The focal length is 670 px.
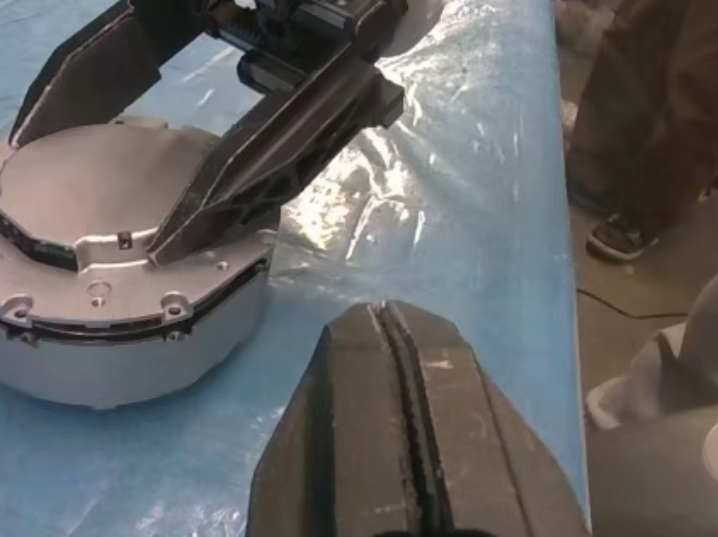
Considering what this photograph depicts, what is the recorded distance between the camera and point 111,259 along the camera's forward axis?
15.7 centimetres

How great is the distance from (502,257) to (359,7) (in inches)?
4.71

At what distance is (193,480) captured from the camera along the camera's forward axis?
165 mm

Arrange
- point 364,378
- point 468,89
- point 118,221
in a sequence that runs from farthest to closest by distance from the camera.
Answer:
point 468,89 → point 118,221 → point 364,378

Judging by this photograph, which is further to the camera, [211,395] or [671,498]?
[671,498]

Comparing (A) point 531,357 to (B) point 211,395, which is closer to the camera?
(B) point 211,395

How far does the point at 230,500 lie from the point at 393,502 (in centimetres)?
11.3

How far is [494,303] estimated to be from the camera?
235 mm

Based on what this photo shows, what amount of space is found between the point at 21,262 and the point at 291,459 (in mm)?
116

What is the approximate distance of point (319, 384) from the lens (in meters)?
0.08

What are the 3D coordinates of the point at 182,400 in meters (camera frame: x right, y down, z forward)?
(-0.048, 0.036, 0.181)

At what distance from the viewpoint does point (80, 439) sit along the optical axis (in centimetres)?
16.6

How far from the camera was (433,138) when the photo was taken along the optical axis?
1.020 ft

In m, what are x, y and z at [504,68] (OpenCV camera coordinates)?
(0.082, -0.113, 0.385)

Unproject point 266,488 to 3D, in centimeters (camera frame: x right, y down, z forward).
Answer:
(-0.9, 2.2, 6.7)

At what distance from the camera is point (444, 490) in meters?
0.06

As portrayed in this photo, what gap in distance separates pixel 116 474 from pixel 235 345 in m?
0.04

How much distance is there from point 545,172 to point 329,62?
0.552ft

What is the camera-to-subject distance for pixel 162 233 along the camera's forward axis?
0.514 feet

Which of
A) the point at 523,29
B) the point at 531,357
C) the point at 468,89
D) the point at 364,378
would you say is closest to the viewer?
the point at 364,378

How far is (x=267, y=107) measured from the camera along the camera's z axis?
0.530 feet

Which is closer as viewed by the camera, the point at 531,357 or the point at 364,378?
the point at 364,378
